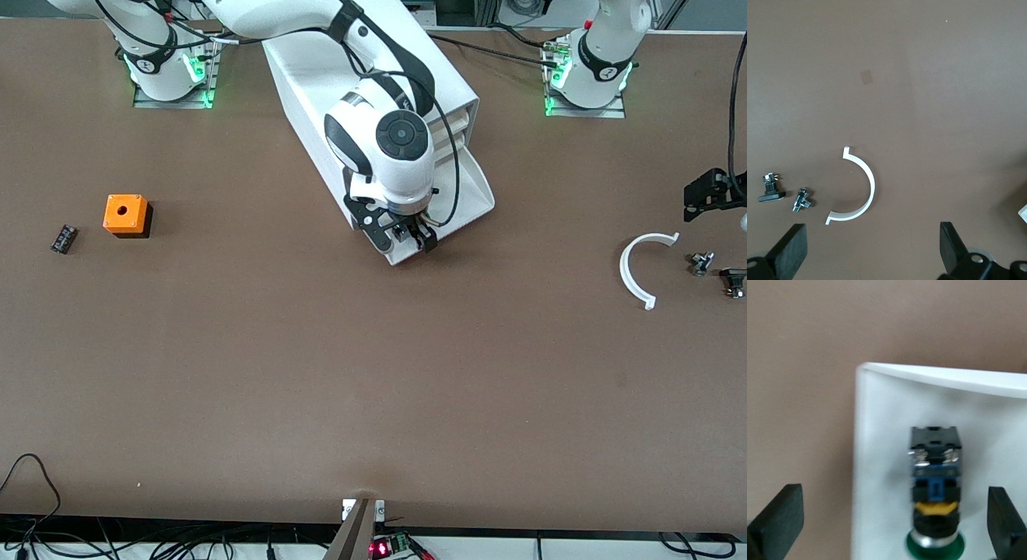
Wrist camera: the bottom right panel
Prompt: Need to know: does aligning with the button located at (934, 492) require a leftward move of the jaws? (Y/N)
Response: N

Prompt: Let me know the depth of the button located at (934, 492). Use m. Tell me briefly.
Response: I'd estimate 0.19 meters.

